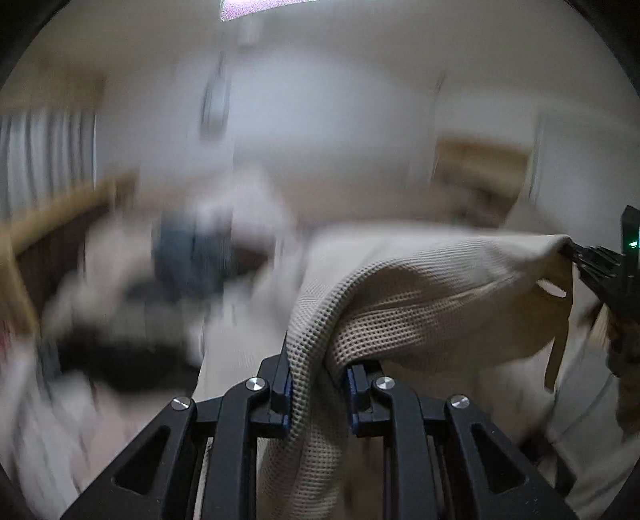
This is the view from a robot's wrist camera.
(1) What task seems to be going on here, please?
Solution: Grippers seem to be picking up and handling a piece of laundry, perhaps to sort or fold it.
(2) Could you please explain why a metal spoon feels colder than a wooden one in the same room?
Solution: Metal conducts heat away from your hand faster than wood does.
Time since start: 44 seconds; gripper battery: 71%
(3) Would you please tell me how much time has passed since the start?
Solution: 44 seconds
(4) Distance, the beige waffle-knit garment near (420, 296) to the spot at pixel (229, 98)? Give it in millimetres.
Solution: 1402 mm
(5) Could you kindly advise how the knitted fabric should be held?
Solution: Grip it gently, without snagging the knit.
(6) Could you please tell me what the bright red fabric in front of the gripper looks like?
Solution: It's beige, with a waffle texture.
